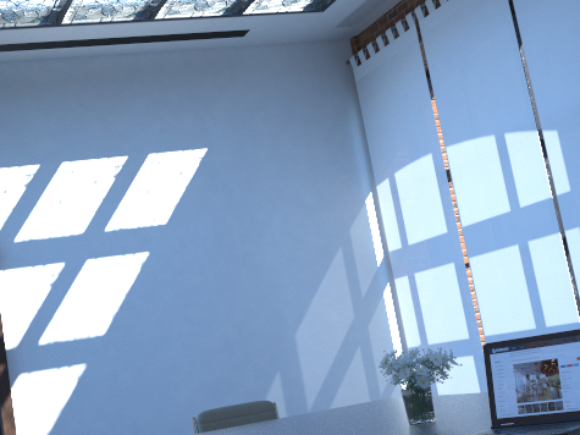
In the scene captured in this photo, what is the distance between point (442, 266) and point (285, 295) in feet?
4.65

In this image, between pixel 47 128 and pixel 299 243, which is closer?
pixel 47 128

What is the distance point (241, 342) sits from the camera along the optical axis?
9367 millimetres

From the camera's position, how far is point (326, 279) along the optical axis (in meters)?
9.78

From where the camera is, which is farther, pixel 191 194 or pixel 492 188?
pixel 191 194

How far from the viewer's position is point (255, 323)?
945 centimetres

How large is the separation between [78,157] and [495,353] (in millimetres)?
6194

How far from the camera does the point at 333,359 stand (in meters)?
9.66

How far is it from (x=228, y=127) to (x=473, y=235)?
2.43 m

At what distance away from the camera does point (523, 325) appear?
818cm

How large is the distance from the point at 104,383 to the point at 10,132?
2236 millimetres

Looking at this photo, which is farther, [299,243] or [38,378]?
[299,243]

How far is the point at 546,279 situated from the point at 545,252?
0.63ft

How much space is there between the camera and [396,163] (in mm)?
9631

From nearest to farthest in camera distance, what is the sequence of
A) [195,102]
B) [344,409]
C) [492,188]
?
[344,409], [492,188], [195,102]

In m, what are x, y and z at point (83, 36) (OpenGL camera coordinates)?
(-1.70, 1.49, -8.76)

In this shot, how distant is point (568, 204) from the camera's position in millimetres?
7522

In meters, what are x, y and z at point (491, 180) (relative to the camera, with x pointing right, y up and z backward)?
(1.51, 0.28, -8.32)

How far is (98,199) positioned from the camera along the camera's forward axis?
9.13 meters

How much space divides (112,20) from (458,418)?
5.26 m

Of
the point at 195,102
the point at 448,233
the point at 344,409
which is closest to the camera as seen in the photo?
the point at 344,409

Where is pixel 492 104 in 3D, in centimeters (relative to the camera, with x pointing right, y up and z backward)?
(150, 84, -819)

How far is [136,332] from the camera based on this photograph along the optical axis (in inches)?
356
